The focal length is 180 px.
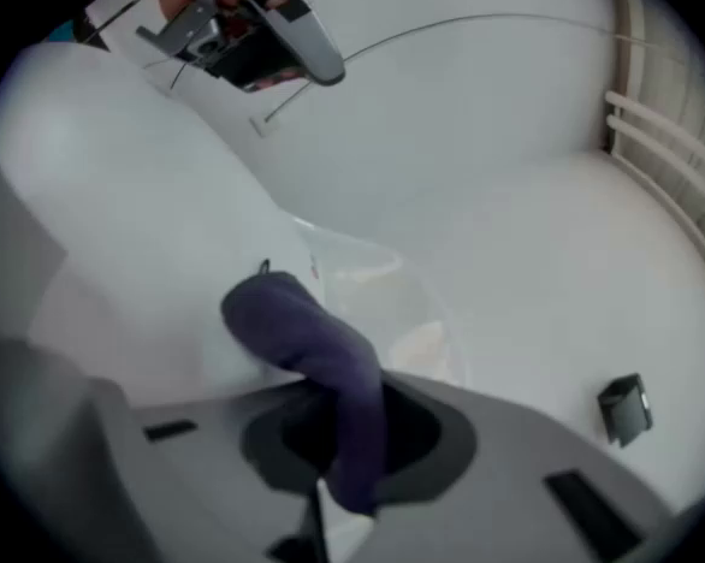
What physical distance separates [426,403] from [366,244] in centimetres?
32.0

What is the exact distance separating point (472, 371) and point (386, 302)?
362 mm

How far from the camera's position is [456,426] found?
46 mm

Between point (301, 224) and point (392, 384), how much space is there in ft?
0.994

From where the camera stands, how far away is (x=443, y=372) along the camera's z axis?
22.3 centimetres

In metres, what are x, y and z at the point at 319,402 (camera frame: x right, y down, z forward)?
(-0.016, 0.057, 0.076)

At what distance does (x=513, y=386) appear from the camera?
35.0 centimetres

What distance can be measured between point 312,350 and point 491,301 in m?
0.611

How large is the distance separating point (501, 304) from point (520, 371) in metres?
0.209

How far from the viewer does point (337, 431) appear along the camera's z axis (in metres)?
0.084

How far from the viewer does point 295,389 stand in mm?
80

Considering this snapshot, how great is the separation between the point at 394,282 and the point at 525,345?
1.528 ft

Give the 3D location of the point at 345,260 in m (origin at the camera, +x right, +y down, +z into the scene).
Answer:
(-0.013, -0.040, 0.345)

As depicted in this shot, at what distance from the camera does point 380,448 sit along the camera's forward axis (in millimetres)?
78

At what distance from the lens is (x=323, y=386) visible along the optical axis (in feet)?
0.286

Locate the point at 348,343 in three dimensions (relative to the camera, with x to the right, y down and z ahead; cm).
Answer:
(-0.2, 3.3, 9.4)

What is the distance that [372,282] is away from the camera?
33.8cm

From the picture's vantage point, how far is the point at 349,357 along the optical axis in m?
0.091
